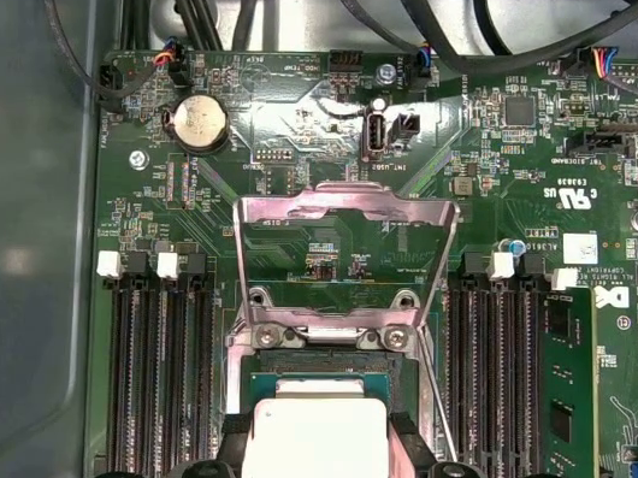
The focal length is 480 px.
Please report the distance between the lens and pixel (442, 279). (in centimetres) ~18 cm
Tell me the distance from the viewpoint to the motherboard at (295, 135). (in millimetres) ~183 mm
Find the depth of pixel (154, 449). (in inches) ~7 in
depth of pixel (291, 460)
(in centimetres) ~15 cm
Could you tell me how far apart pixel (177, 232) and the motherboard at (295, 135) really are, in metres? ~0.06 m
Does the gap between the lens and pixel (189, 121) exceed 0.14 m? Yes
